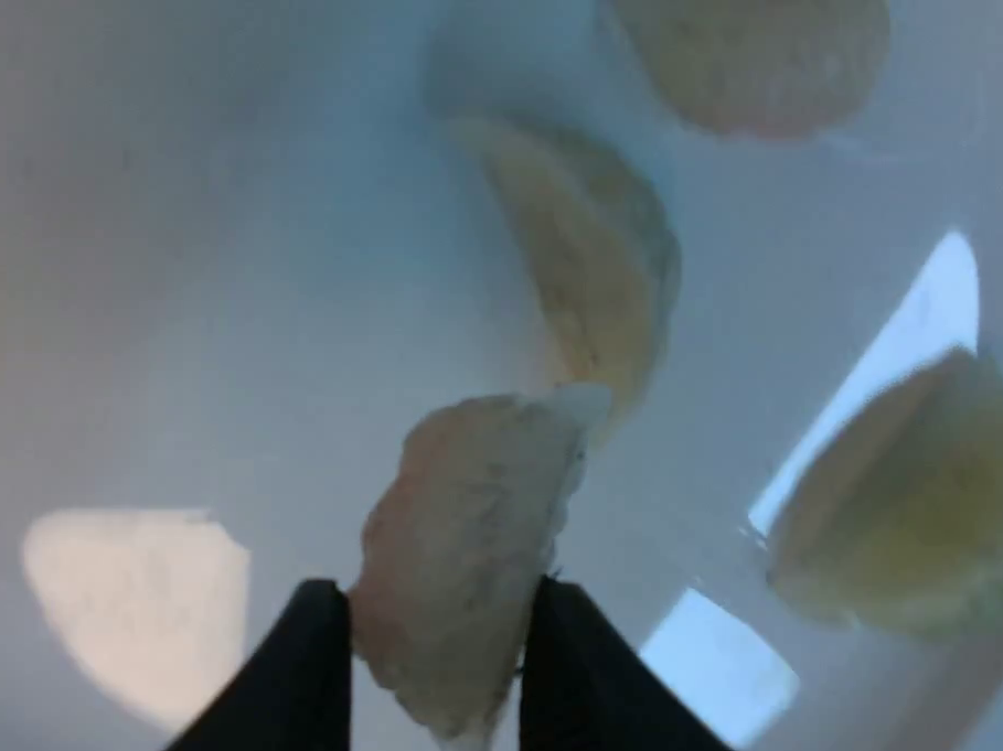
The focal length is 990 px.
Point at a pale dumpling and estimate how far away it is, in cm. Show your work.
Pixel: (463, 525)
Edge pixels: (403, 707), (511, 395)
Size in the image = sqrt((511 - 403)^2 + (707 - 395)^2) = 330 px
Real size ≈ 3.7 cm
Distance from the camera = focal length * real size / size in the image = 990 * 3.7 / 330 = 11.1 cm
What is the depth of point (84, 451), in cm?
16.1
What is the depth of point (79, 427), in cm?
16.0
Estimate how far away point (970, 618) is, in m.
0.173
